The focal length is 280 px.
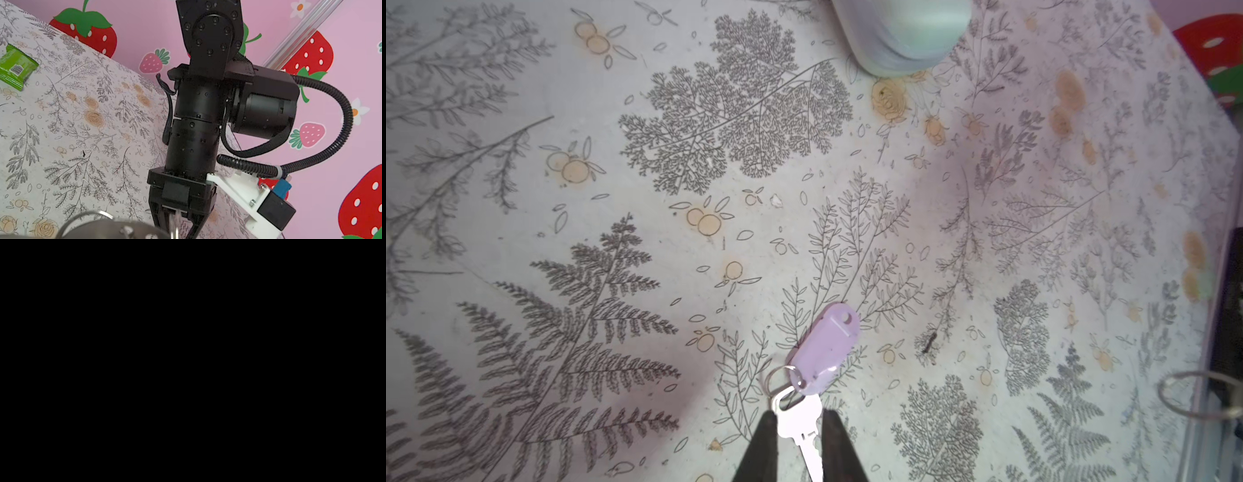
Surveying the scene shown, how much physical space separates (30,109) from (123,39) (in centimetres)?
38.6

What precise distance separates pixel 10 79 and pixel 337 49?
0.77 metres

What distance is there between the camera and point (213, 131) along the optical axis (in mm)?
294

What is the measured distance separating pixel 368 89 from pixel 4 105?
2.432 feet

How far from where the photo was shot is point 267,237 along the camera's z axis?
28.0 centimetres

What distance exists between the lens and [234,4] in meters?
0.25

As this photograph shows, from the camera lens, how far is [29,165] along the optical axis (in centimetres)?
33.9

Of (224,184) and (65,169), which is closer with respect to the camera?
(224,184)

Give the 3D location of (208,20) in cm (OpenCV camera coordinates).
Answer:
(1.5, -8.3, 24.8)

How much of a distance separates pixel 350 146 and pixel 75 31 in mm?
714

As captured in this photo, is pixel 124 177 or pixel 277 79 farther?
pixel 124 177

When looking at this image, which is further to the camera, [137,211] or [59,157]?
[137,211]

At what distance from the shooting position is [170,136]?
1.006 ft

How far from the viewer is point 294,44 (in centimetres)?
86.9

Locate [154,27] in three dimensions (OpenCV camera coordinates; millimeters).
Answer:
(-98, -230, 741)

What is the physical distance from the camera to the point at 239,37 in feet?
0.85

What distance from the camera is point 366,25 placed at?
73.3 cm

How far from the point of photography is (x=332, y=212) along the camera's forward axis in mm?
636

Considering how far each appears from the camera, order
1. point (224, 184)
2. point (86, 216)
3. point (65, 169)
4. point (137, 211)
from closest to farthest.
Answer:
point (224, 184) < point (86, 216) < point (65, 169) < point (137, 211)

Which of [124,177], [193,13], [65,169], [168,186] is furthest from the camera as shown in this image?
[124,177]

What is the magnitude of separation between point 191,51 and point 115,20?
50.9 centimetres

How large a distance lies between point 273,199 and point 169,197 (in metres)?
0.10

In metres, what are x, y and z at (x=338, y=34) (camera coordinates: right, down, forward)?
(0.402, -0.220, 0.786)
